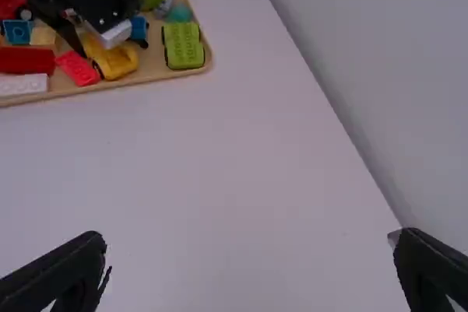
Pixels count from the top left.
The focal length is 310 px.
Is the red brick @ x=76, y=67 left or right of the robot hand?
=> left
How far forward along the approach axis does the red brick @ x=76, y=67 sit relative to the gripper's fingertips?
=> 36.3 centimeters
